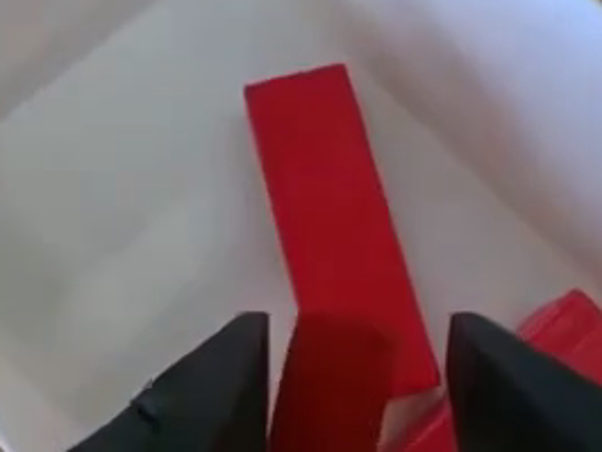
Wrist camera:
The distance between the lens and pixel [578, 421] is 2.8 inches.
Along the camera's viewing axis, pixel [164, 441] is 2.6 inches out.
From the viewpoint of this photo, pixel [505, 366] is 3.4 inches away.
Pixel [414, 314] appears at a camera distance of 7.3 inches.
From the lens, pixel [407, 39] is about 7.6 inches away.
The estimated distance from pixel [505, 366] to pixel [196, 446] is 1.5 inches.
